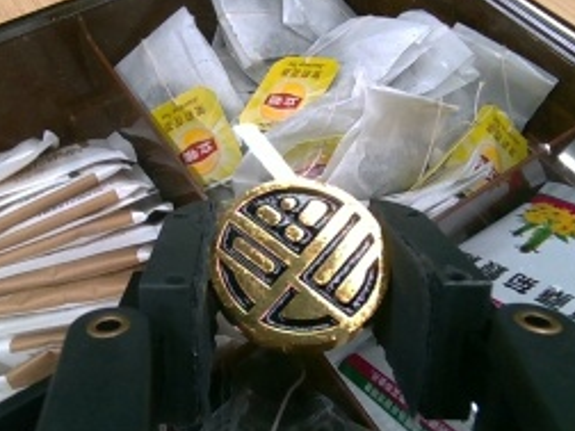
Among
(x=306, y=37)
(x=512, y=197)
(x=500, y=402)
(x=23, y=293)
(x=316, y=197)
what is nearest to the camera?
(x=500, y=402)

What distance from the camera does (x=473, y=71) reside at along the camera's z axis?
0.540 feet

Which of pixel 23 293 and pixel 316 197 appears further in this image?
pixel 23 293

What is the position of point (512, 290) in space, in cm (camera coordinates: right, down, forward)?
(5.9, 2.0, 13.6)

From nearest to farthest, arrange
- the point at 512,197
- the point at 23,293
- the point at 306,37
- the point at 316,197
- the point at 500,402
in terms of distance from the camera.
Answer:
1. the point at 500,402
2. the point at 316,197
3. the point at 23,293
4. the point at 512,197
5. the point at 306,37

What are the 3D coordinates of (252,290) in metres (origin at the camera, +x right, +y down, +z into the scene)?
(-0.006, 0.012, 0.082)

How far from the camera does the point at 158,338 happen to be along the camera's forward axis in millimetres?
71

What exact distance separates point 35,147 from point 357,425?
0.131 m

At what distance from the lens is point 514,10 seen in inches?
6.51

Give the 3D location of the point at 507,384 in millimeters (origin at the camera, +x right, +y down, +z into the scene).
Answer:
(28, 22, 66)

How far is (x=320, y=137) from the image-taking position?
0.144m

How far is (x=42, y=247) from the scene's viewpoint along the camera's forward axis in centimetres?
13.1

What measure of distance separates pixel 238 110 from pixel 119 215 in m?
0.055

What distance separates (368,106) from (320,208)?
0.068 metres

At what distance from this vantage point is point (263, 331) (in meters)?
0.079

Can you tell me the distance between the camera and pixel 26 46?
0.155 m

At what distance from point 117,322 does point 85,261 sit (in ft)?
0.215

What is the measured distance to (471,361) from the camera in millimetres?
76

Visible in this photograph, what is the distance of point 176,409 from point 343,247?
0.124ft

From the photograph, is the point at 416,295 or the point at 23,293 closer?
the point at 416,295

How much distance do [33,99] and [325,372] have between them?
0.138 m

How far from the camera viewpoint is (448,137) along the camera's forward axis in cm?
15.5

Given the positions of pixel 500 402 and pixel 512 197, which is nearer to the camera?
pixel 500 402
